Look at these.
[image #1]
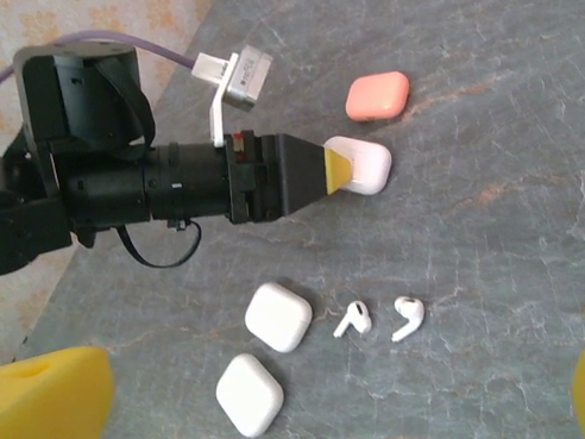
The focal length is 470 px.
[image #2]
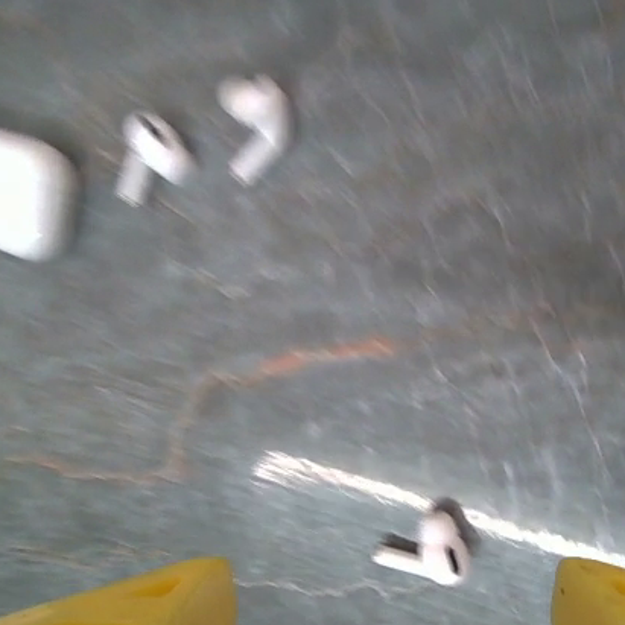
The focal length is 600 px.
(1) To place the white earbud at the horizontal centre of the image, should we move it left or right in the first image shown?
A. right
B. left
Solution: B. left
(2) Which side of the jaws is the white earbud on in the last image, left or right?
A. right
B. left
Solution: B. left
